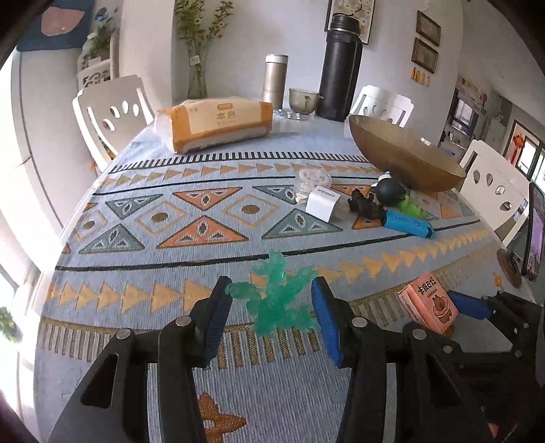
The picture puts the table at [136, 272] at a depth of 14.7 centimeters.
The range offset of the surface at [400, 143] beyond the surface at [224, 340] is 28.4 centimeters.
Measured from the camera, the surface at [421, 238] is 21.4 centimeters away.
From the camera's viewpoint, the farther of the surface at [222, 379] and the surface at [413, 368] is the surface at [222, 379].
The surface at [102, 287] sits 12.9 centimeters from the camera.
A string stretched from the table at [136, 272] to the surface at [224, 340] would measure 9.3 centimeters.
